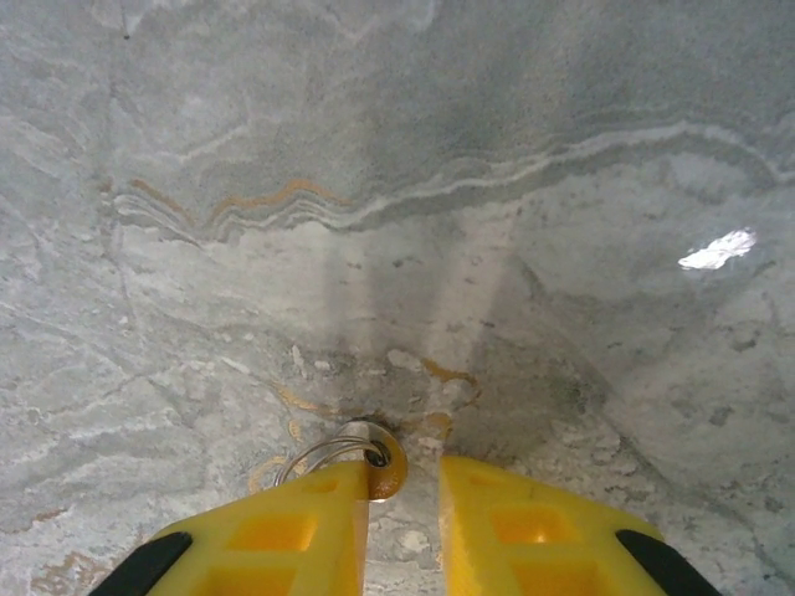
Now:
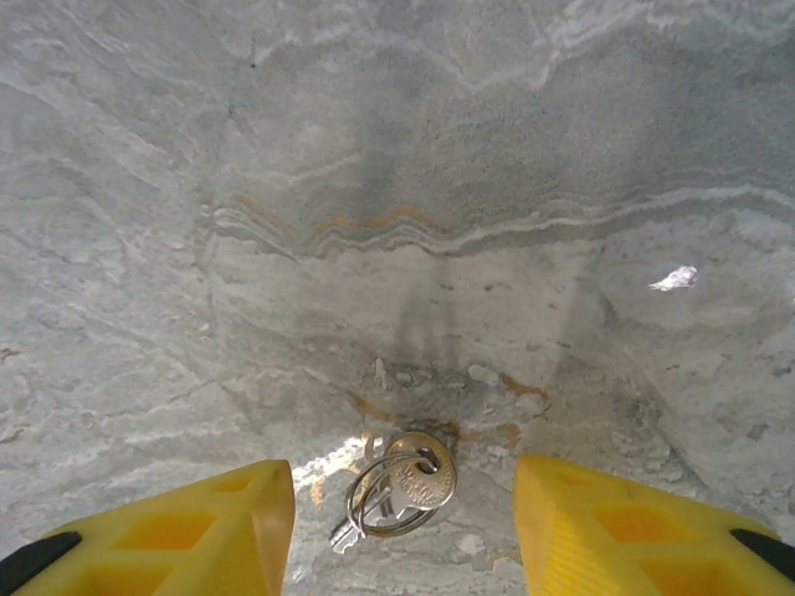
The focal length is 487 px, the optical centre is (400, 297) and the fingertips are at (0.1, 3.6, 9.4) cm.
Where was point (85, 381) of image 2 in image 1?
[25, 379]
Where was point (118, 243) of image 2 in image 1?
[31, 239]
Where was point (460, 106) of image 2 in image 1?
[342, 59]
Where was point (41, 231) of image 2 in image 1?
out of view
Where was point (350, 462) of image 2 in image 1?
[281, 456]
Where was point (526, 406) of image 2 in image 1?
[454, 393]
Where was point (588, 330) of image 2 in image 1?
[512, 306]
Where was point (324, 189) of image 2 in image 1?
[216, 166]
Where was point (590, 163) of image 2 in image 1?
[494, 112]
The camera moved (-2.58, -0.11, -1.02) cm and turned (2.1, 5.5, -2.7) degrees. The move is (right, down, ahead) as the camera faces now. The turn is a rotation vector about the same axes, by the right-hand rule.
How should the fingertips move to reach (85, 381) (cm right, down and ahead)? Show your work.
Same point in image 1: (25, 379)
Lens distortion: small
Without the rotation = (25, 379) rotated by (-2.1, -5.5, 2.7) degrees = (-63, 385)
Shift in x = -63 − 85 = -148 px
Pixels from centre = -63 − 400 = -463 px
Depth = (focal length × move right − pixels from centre × move ahead) ÷ shift = (487 × (-2.58) − (-463) × (-1.02)) ÷ (-148) = (-1256.46 − 472.26) ÷ (-148) = -1728.72 ÷ (-148) = 11.7 cm
Right of the camera ≈ -7.7 cm
Down from the camera ≈ 2.1 cm
Offset = (right, down, depth) − fingertips = (-7.7, 2.1, 11.7) − (0.1, 3.6, 9.4) = (-7.8, -1.5, 2.3) cm
Is that point where the fingertips would close? no
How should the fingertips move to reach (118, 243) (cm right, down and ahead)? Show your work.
Same point in image 1: (31, 239)
Lens distortion: small
Without the rotation = (31, 239) rotated by (-2.1, -5.5, 2.7) degrees = (-44, 233)
Shift in x = -44 − 118 = -162 px
Pixels from centre = -44 − 400 = -444 px
Depth = (focal length × move right − pixels from centre × move ahead) ÷ shift = (487 × (-2.58) − (-444) × (-1.02)) ÷ (-162) = (-1256.46 − 452.88) ÷ (-162) = -1709.34 ÷ (-162) = 10.6 cm
Right of the camera = (x − centre x) × depth ÷ focal length = (118 − 400) × 10.6 ÷ 487 = -6.1 cm
Down from the camera = (y − centre y) × depth ÷ focal length = (243 − 297) × 10.6 ÷ 487 = -1.2 cm
Offset = (right, down, depth) − fingertips = (-6.1, -1.2, 10.6) − (0.1, 3.6, 9.4) = (-6.2, -4.8, 1.2) cm
Is that point where the fingertips would close? no
